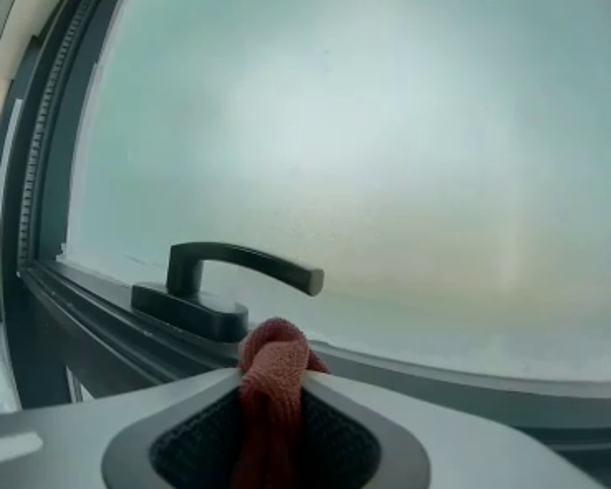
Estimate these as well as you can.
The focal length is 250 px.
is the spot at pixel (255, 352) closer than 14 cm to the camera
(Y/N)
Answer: Y
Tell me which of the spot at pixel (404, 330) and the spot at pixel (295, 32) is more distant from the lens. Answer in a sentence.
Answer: The spot at pixel (295, 32) is further.
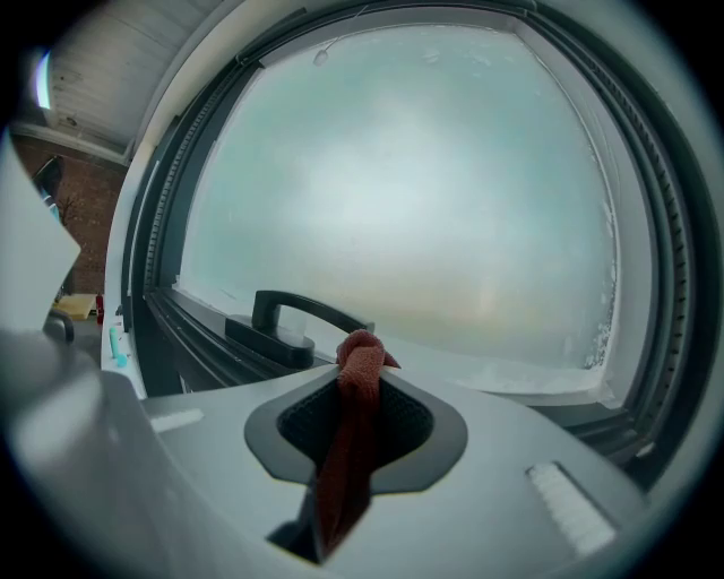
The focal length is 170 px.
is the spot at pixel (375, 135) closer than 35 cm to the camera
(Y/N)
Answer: Y
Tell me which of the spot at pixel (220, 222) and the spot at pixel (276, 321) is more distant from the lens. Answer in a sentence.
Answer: The spot at pixel (220, 222) is further.
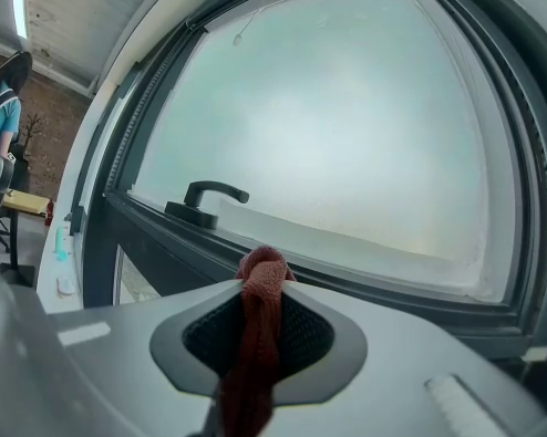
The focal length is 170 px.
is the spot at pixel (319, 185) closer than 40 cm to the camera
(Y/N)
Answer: Y
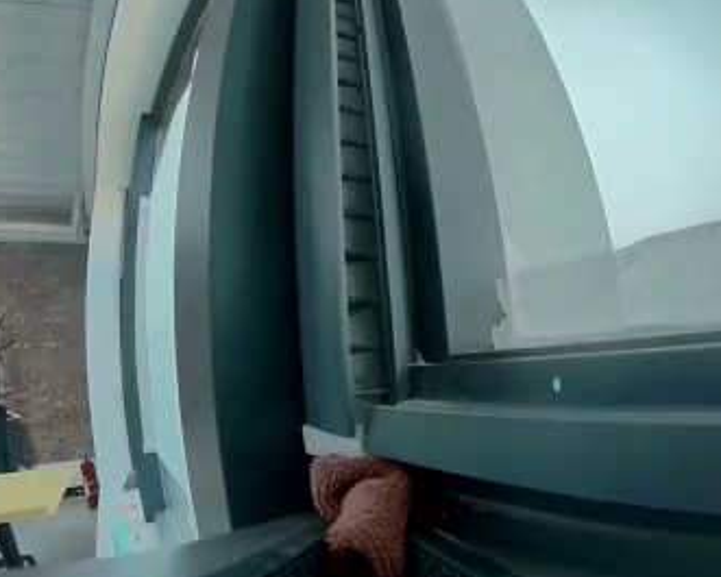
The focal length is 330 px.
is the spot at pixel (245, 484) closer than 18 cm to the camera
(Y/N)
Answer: Y
